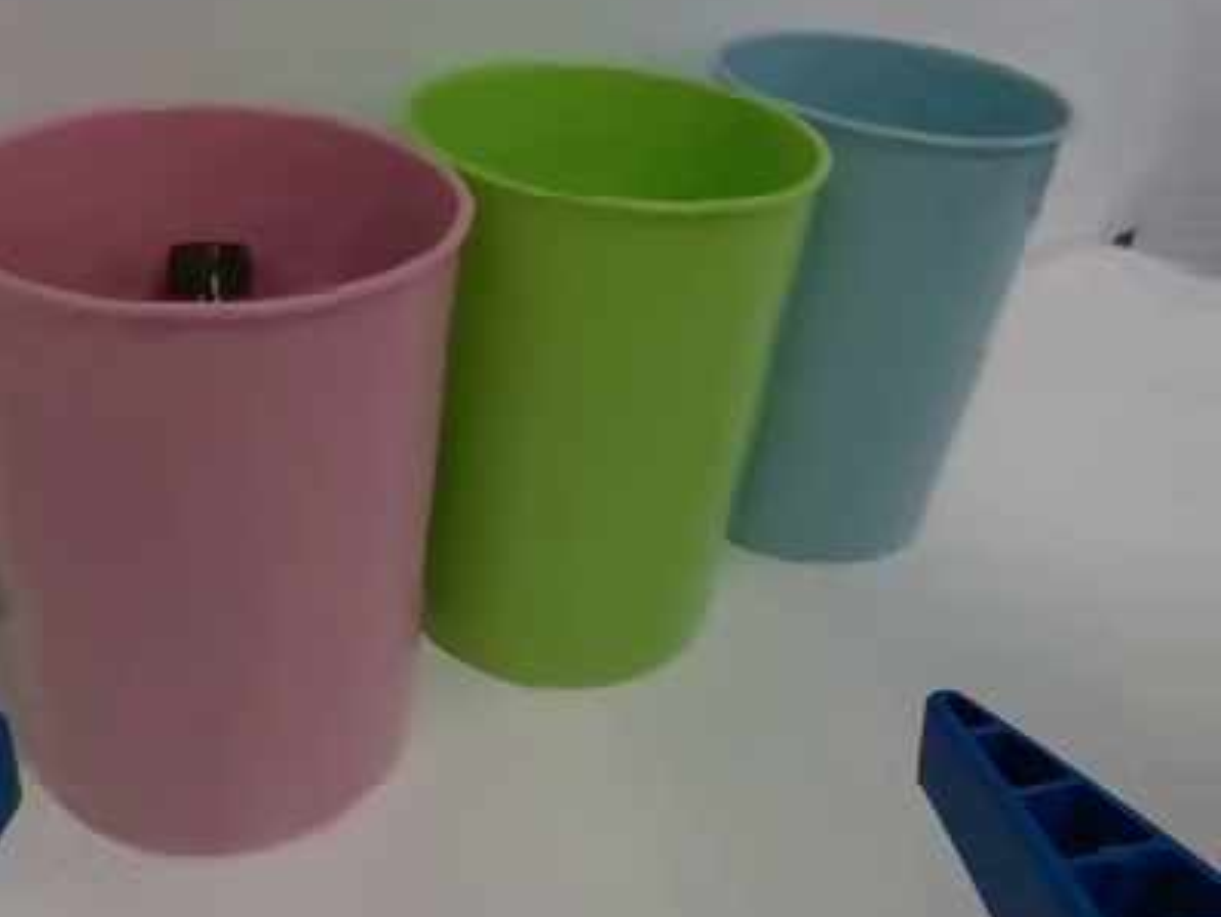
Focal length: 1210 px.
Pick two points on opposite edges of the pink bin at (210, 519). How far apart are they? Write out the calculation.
Actual span ≈ 26.7 cm
Edges: (200, 108), (200, 854)
Span in pixels = 854 - 108 = 746 px
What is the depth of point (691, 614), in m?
0.53
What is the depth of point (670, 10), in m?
0.57
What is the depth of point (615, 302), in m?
0.41
